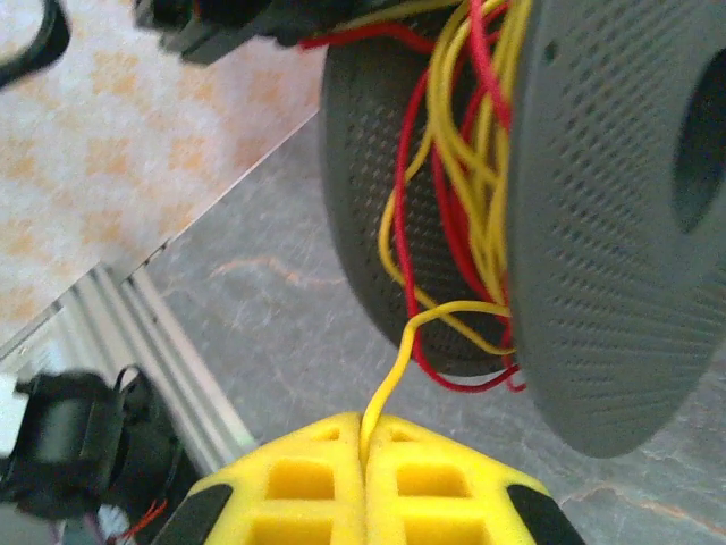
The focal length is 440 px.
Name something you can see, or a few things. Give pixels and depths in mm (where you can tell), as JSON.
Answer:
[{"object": "spool", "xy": [613, 227], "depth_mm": 102}, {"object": "cables", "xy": [454, 204]}]

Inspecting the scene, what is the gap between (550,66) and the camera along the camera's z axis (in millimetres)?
77

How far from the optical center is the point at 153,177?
0.576 meters

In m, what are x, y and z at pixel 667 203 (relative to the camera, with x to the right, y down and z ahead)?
(0.079, -0.017, 0.116)

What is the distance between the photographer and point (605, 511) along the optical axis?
0.271 m

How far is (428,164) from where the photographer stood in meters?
0.141

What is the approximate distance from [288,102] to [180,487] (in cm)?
51.2

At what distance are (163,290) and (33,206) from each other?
176 millimetres

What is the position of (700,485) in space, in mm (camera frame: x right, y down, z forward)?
(199, 129, 263)

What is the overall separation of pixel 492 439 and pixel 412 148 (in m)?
0.250

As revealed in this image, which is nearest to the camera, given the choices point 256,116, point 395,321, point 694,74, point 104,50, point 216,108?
point 694,74

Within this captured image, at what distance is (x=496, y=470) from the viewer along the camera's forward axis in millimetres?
68

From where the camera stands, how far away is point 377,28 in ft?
0.372

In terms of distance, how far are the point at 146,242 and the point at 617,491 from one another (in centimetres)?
60.2

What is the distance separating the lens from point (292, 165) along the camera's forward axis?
1.816 feet

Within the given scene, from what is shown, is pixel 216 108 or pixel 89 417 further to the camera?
pixel 216 108

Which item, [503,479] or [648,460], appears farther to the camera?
[648,460]

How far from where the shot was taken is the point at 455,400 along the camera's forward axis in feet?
1.108
